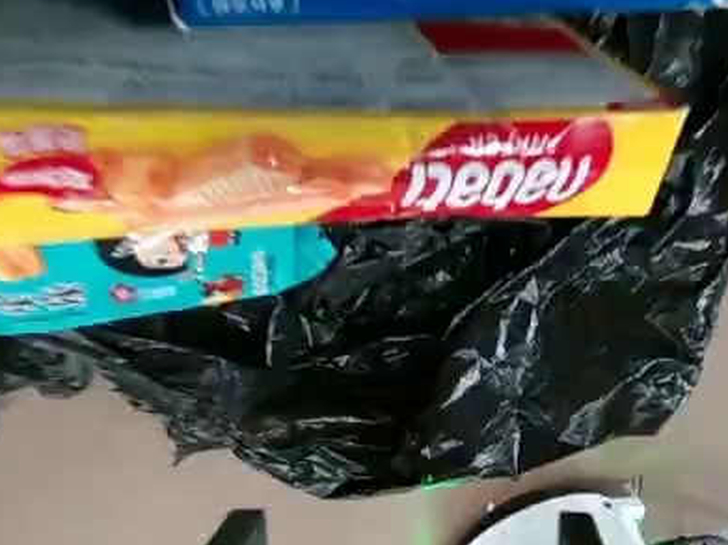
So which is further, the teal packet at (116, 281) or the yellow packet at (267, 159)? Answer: The teal packet
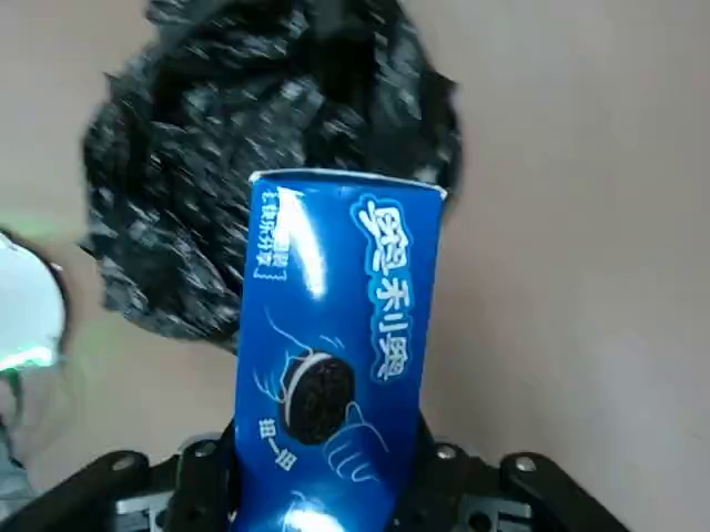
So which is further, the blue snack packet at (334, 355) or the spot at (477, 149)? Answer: The spot at (477, 149)
